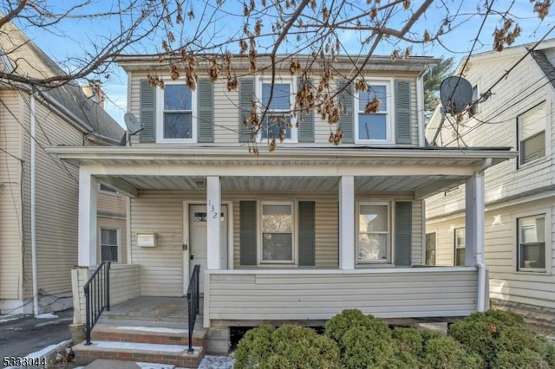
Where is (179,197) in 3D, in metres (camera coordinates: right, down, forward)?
(-2.02, 0.28, 7.47)

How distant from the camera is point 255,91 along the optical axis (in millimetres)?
7426

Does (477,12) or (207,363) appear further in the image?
(207,363)

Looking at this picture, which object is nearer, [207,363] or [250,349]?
[250,349]

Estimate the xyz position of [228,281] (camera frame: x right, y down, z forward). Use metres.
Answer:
(-0.75, 1.48, 5.50)

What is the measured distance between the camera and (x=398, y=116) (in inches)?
293

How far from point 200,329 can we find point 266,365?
1976 mm

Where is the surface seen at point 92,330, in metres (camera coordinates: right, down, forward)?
(-2.72, 2.15, 5.29)

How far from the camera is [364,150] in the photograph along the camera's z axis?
5.45m

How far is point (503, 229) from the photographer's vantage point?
924cm

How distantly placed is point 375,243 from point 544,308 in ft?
12.9

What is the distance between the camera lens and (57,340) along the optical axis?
5.97m

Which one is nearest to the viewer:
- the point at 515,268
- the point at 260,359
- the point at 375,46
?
the point at 375,46

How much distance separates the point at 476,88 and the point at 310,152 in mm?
7895

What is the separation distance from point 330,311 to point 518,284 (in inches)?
229

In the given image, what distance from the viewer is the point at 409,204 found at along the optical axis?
24.7ft

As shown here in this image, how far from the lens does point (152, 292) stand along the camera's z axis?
730 centimetres

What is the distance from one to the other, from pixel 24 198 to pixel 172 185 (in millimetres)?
4129

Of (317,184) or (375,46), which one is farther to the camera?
(317,184)

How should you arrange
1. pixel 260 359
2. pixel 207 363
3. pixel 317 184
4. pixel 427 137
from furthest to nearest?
pixel 427 137 > pixel 317 184 > pixel 207 363 > pixel 260 359

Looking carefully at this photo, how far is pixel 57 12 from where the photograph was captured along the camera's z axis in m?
4.00

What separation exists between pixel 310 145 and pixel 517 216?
552cm

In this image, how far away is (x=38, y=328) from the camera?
6902 mm
